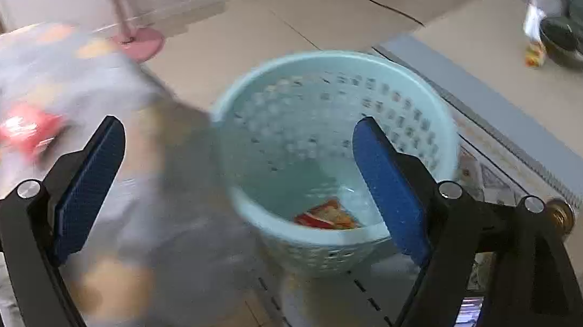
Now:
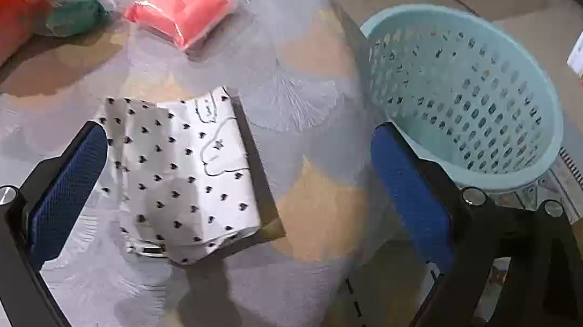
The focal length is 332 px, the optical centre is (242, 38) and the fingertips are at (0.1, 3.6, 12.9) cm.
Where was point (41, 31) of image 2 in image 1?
out of view
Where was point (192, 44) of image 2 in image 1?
[36, 158]
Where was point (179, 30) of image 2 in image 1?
[25, 147]
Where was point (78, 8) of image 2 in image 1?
out of view
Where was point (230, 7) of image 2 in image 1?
[63, 122]
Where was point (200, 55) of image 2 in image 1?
[43, 165]
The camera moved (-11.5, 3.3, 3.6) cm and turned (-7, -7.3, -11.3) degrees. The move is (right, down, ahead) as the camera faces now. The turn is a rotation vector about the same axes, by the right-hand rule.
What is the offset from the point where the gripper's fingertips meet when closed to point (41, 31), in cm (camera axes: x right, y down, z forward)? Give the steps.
Same point in image 1: out of view, so can't triangulate
Depth ≈ 20.7 cm
Right of the camera ≈ -14.4 cm
Down from the camera ≈ -0.5 cm
From the fingertips = (right, down, depth) - fingertips = (-14.4, -0.5, 20.7) - (0.1, 3.6, 12.9) = (-14.5, -4.1, 7.8) cm
Would the fingertips close on that exact spot? no
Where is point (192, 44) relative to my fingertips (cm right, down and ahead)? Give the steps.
Same point in image 1: (36, 158)
Lens distortion: too large to triangulate
Depth ≈ 20.3 cm
Right of the camera = (x - centre x) × depth / focal length = (192 - 242) × 20.3 / 332 = -3.1 cm
Down from the camera = (y - centre y) × depth / focal length = (44 - 38) × 20.3 / 332 = 0.4 cm
From the fingertips = (right, down, depth) - fingertips = (-3.1, 0.4, 20.3) - (0.1, 3.6, 12.9) = (-3.2, -3.2, 7.4) cm
Would the fingertips close on that exact spot? no
